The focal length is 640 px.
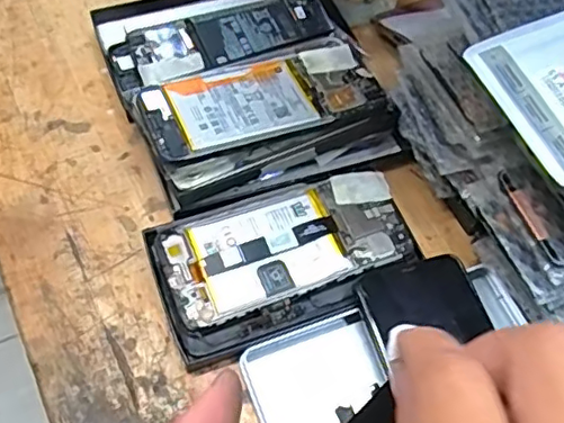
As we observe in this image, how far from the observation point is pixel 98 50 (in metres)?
0.51

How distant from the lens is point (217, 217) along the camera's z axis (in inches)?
16.86

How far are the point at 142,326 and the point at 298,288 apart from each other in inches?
3.95

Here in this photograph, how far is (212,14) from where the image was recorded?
51.9 cm

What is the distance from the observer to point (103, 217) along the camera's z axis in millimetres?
440

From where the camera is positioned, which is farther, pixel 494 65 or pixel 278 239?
pixel 278 239

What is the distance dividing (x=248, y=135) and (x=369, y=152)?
4.05 inches

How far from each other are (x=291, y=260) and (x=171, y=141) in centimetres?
10.9

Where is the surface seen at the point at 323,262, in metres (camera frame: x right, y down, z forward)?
(0.027, 0.033, 0.416)

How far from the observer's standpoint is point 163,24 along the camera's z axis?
515 millimetres

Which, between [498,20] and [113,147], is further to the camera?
[113,147]

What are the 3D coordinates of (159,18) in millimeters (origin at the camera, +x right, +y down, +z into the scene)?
(-99, -156, 519)

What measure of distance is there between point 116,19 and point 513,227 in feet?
1.13

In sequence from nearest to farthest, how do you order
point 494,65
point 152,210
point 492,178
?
point 494,65
point 492,178
point 152,210

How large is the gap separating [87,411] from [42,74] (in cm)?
26.1

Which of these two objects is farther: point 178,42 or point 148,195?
point 178,42

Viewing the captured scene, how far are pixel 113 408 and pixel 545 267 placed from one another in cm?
26.2

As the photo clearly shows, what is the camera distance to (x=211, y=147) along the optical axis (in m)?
0.41

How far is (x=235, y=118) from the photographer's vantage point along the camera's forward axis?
431 millimetres

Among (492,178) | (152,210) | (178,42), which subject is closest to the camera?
(492,178)

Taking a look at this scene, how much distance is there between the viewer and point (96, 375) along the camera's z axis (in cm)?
38.4

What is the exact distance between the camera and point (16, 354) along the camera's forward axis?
107.9cm

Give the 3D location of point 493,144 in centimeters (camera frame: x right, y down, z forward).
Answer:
(13.2, -4.2, 40.0)
